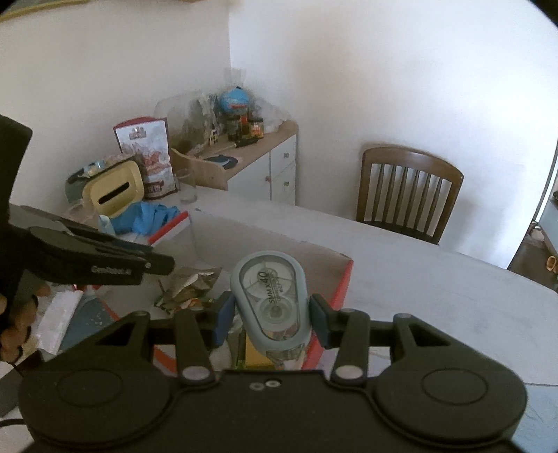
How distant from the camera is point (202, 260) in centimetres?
47.4

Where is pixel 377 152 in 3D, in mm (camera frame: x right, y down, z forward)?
(417, -347, 957)

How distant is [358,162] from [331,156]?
132mm

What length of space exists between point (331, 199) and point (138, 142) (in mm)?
954

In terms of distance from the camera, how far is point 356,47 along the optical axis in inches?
32.06

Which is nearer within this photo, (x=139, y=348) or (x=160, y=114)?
(x=139, y=348)

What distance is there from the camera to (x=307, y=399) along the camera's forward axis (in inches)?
1.91

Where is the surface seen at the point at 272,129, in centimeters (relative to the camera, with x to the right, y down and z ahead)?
(-0.7, -47.8, 107.6)

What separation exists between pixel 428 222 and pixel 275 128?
31.92 inches

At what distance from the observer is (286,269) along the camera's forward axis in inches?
6.08

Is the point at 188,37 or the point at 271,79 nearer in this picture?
the point at 188,37

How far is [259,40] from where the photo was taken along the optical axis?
0.942 meters

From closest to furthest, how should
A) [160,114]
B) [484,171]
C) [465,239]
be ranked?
[160,114], [484,171], [465,239]

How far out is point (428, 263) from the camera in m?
0.452

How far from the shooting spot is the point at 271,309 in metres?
0.136

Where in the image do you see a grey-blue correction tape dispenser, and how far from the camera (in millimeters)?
[270, 296], 142 millimeters

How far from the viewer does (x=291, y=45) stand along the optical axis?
91.0 cm

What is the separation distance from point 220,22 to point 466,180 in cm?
133.7
